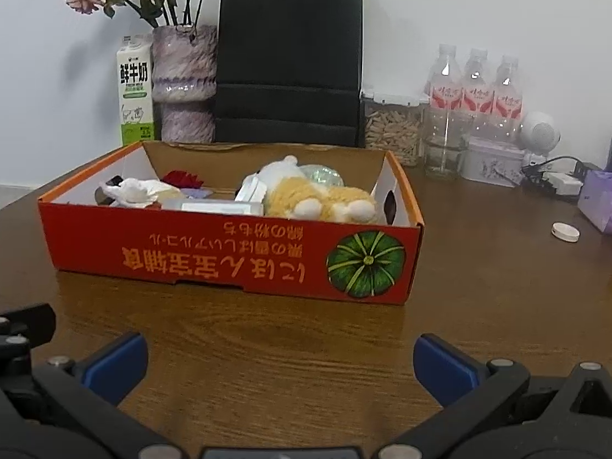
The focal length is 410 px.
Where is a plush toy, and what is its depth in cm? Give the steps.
Location: (295, 198)
Edge pixels: (265, 184), (370, 195)
Span in the image = sqrt((370 - 265)^2 + (195 - 184)^2) = 106 px
Physical span: about 9.7 cm
Depth = focal length * physical span / span in the image = 410 * 9.7 / 106 = 37.5 cm
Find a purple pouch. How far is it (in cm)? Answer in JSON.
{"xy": [609, 200], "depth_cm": 44.6}
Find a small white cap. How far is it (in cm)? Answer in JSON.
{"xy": [566, 232], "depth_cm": 43.9}
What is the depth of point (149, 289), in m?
0.337
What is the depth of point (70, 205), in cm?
31.7
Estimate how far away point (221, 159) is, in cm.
52.3
